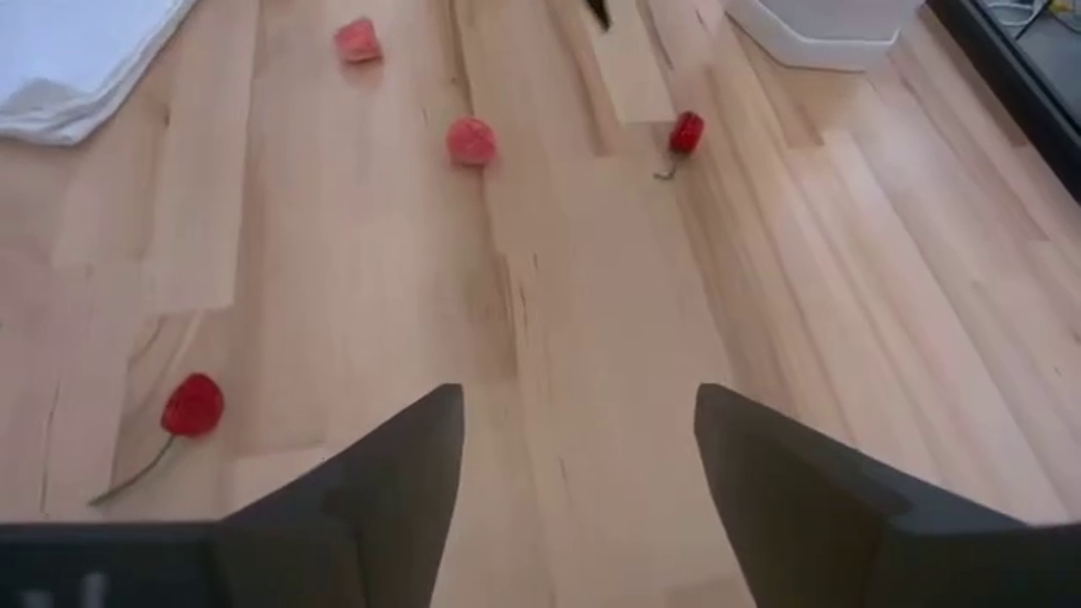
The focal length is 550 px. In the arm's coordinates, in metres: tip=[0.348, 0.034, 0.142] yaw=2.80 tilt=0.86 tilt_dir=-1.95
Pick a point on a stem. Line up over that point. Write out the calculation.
Stem: at (107, 497)
Where the gripper would land: (546, 514)
Error right in the image ≈ -0.193 m
Error up in the image ≈ 0.005 m
Image right, in the arm's axes = (cos(yaw), sin(yaw)) = (cos(2.80), sin(2.80)) = (-0.942, 0.335)
Image up, in the arm's axes = (-sin(yaw), cos(yaw)) = (-0.335, -0.942)
Move = error right × image right + error up × image up = -0.193 × (-0.942, 0.335) + 0.005 × (-0.335, -0.942) = (0.180, -0.069) m
New position = tip + move = (0.348, 0.034) + (0.180, -0.069) = (0.528, -0.035) m
Length of the move = √(0.180² + (-0.069)²) = 0.193 m
Lined up already (within 0.02 m)? 0.193 ≥ 0.02, so no
